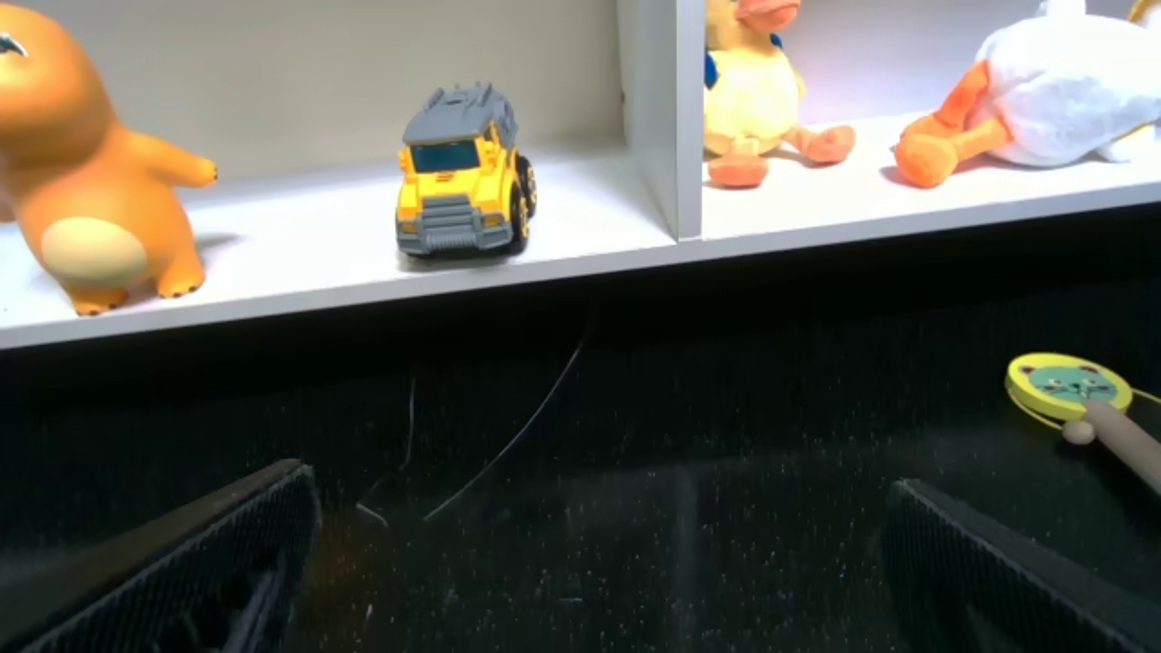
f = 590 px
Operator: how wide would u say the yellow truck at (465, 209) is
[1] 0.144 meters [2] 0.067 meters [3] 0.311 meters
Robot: 2
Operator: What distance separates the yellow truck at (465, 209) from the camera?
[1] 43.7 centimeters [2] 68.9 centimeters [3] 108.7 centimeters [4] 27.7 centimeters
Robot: 4
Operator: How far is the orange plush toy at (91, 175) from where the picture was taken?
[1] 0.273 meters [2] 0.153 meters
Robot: 1
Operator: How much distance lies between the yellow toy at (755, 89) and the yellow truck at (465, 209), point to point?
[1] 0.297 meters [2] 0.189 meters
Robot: 2
